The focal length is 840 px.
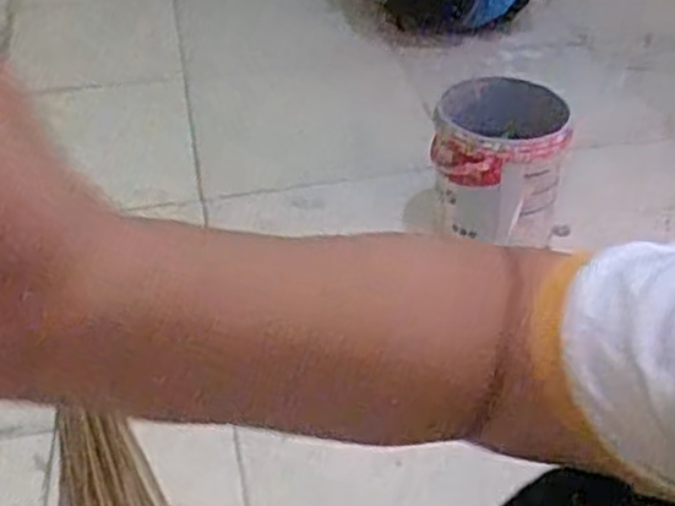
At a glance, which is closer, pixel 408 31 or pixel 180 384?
pixel 180 384

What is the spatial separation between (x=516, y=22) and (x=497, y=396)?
1767 millimetres

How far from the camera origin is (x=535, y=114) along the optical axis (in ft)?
3.978

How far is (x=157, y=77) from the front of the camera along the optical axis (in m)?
1.661

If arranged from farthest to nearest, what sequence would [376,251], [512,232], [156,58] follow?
[156,58], [512,232], [376,251]

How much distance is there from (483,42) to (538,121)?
0.672 m

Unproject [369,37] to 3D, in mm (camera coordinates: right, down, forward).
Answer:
(69, -463, 1823)

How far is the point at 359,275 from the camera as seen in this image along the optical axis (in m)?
0.324

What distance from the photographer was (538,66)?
1.929 m

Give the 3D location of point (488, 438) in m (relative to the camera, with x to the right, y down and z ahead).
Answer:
(0.070, 0.087, 0.389)

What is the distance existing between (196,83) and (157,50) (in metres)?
0.090

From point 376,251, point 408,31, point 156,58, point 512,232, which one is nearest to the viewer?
point 376,251

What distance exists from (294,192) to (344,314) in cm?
110.5

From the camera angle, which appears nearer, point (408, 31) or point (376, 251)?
point (376, 251)

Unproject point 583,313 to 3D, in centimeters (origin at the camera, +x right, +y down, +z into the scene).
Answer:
(9.7, 2.4, 32.5)

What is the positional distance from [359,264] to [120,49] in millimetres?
1384

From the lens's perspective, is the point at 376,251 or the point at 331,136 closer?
the point at 376,251

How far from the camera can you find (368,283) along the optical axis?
31.9 centimetres

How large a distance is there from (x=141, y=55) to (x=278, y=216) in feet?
1.558

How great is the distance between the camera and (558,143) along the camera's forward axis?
3.499ft

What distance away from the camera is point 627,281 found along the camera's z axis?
327 millimetres

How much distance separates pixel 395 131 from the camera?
149.0 centimetres

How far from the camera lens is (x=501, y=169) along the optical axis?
109.0cm
